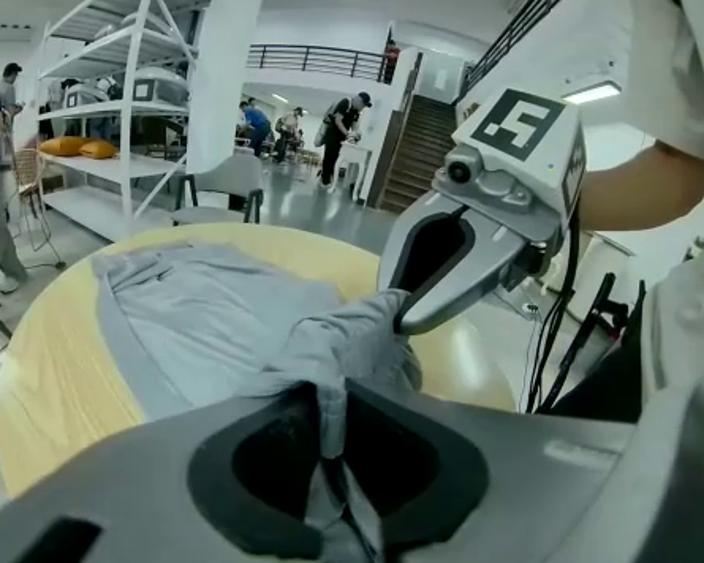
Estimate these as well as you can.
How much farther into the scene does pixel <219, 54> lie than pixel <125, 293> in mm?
729
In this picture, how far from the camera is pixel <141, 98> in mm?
891
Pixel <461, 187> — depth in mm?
170
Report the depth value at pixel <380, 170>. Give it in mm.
3006
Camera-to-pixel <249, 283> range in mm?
291
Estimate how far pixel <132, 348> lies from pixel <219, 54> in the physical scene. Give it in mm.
1720
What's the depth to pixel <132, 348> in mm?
160
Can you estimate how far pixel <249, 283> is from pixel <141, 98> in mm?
1711
